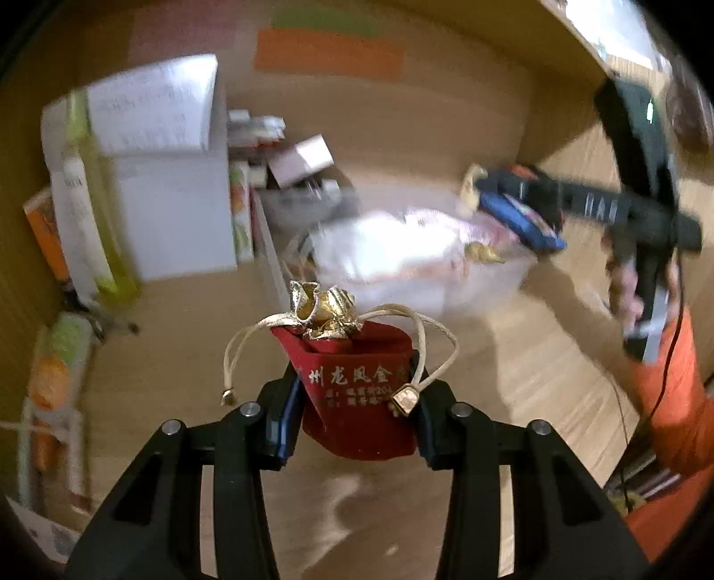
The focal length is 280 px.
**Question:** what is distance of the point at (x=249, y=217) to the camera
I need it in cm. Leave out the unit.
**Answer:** 26.6

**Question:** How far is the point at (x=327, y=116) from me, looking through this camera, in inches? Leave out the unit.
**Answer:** 12.6

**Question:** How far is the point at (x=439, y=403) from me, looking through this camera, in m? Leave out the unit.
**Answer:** 0.083

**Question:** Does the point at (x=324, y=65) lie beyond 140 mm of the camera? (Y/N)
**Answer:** Y

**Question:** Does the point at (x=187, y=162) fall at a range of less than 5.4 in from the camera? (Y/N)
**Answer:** N

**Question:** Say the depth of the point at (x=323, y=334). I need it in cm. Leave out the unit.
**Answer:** 10.6

